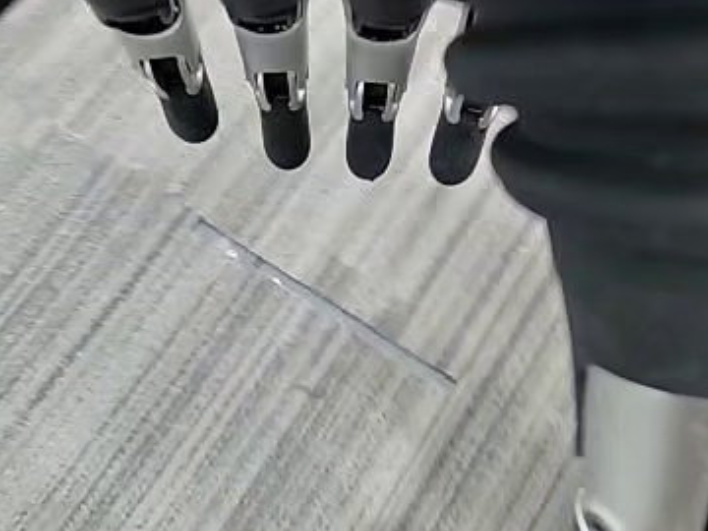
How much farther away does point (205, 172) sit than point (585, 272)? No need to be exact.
570 mm
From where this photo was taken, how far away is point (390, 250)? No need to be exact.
605 mm
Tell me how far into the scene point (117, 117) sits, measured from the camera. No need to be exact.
649 mm
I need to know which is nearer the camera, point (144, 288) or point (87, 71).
point (144, 288)
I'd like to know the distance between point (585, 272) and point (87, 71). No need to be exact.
713 mm
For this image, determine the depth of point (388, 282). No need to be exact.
592 mm
